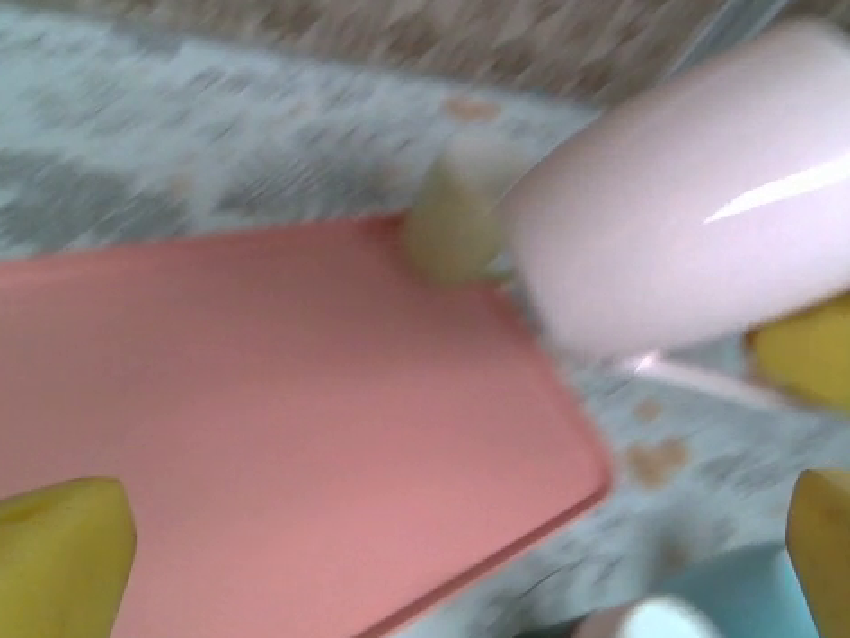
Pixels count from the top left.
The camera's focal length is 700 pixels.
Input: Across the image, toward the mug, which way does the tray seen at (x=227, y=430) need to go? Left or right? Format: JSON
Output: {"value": "right"}
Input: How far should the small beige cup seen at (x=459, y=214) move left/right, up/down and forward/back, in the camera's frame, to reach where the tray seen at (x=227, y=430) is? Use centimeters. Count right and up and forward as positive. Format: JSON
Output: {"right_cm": -13.3, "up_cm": -12.7, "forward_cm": -9.5}
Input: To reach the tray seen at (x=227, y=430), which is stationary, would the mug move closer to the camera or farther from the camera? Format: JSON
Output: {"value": "farther"}
